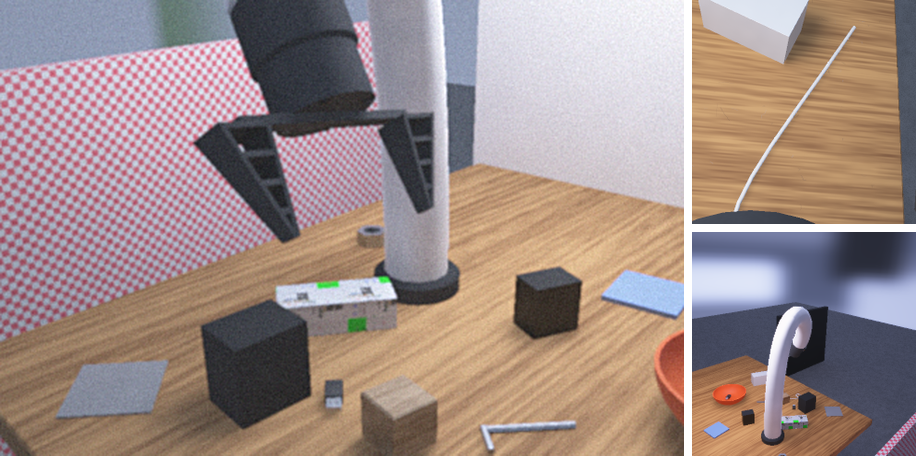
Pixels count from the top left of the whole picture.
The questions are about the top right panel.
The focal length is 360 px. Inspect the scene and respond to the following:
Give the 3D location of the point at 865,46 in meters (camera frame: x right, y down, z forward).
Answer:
(0.069, -0.073, 0.398)

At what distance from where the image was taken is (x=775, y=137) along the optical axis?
344mm

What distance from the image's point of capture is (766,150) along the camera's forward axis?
0.339 metres

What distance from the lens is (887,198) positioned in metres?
0.343

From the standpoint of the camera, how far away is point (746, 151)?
339 millimetres

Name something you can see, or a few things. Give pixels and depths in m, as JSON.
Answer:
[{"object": "block", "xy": [752, 10], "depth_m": 0.328}]

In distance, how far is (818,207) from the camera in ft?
1.086

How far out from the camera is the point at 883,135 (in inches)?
14.36

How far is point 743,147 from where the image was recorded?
340mm

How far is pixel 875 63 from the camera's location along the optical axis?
0.393 metres

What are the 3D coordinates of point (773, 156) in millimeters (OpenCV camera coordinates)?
(-29, 42, 341)
